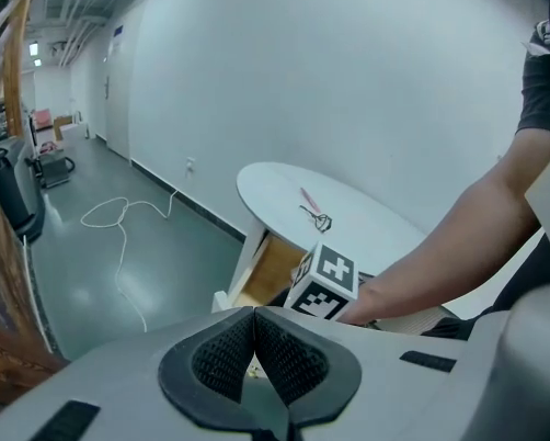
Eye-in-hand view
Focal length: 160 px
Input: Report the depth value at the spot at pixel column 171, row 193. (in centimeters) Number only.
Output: 146.5
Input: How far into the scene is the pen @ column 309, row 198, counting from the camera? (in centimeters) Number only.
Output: 48.0
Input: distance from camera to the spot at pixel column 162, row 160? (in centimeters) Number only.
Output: 134.9
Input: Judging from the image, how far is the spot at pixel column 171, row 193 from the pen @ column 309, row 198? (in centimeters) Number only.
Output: 152.0
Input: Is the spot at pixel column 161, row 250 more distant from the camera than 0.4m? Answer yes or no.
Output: yes
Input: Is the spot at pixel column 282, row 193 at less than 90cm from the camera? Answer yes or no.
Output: yes
